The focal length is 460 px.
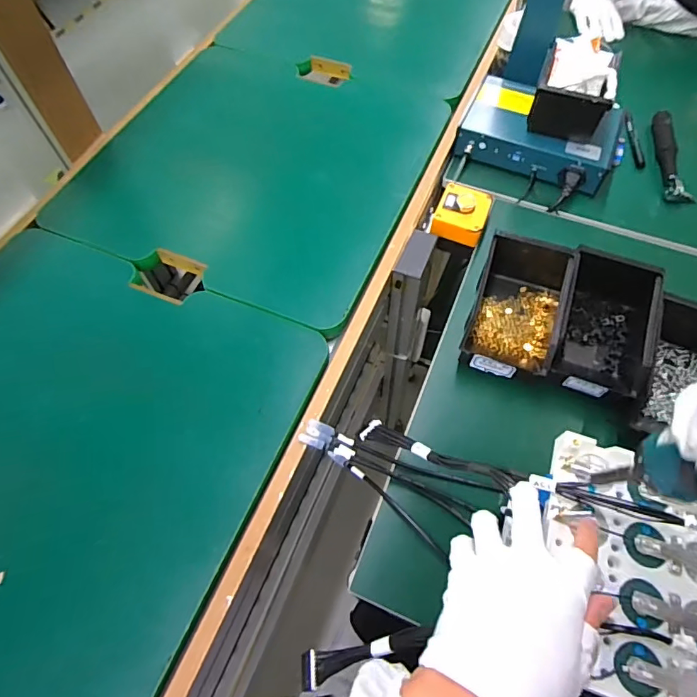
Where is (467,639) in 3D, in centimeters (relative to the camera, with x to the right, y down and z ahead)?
(7.1, 17.2, 27.4)

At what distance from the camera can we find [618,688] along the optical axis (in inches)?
12.27

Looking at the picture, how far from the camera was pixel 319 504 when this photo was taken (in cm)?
81.9

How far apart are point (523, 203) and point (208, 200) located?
52.1 centimetres

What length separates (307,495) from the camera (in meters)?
0.83

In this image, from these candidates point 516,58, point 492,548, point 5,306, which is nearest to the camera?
point 492,548

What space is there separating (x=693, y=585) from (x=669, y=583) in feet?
0.06

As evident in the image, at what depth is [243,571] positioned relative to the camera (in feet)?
1.46

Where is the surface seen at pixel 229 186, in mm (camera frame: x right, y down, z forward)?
(-212, -290, 827)

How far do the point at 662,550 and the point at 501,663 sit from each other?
0.18m

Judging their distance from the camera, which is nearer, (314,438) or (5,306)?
(314,438)

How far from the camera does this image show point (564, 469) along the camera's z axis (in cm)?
38.5

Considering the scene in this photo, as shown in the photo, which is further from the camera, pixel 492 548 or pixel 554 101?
pixel 554 101

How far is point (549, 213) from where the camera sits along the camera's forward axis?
0.70 metres

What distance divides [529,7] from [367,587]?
0.88m

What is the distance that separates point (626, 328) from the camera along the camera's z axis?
1.968ft

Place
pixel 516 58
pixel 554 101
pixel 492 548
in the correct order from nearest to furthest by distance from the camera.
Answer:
pixel 492 548, pixel 554 101, pixel 516 58

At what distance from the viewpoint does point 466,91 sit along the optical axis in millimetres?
779

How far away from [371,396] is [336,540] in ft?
0.94

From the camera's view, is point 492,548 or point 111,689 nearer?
point 492,548

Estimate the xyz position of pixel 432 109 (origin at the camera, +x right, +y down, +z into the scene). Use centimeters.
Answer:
(14.4, -40.7, 79.1)

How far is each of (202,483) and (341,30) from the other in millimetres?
930

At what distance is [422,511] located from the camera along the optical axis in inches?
19.94
